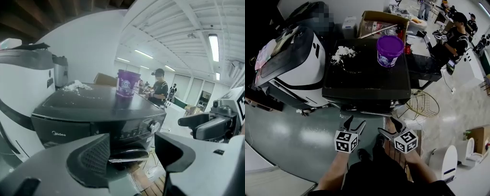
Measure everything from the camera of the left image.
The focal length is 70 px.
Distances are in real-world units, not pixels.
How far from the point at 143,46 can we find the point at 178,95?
14.357ft

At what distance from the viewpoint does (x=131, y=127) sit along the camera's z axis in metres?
0.262

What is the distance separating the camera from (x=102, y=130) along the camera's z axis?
0.219m

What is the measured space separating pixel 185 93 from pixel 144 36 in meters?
4.822

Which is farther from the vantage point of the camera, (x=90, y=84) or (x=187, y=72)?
(x=187, y=72)

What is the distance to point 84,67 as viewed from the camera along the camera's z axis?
1.261 meters

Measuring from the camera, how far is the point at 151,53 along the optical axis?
3.376 meters

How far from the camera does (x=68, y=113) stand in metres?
0.205

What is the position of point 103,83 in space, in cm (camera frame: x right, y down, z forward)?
(-28.0, -20.4, 103.9)

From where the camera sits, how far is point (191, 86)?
3.831m

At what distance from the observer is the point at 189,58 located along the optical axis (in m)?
2.220

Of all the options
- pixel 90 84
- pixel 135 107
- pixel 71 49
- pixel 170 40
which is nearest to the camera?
pixel 135 107

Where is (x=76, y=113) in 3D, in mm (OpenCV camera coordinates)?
(-149, 48, 216)

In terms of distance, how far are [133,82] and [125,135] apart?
12.59 inches

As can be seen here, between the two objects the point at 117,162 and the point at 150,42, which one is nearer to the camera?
the point at 117,162

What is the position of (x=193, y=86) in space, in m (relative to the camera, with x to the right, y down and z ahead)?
(4.965, -0.831, 3.705)

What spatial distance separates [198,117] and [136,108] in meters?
0.253

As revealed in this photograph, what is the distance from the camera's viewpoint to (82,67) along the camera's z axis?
4.066ft

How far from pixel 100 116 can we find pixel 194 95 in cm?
605.1

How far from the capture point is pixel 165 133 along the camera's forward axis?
73 mm

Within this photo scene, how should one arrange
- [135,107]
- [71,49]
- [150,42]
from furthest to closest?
[150,42] > [71,49] > [135,107]

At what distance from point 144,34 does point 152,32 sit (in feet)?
1.136

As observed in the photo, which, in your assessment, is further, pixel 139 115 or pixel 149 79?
pixel 149 79
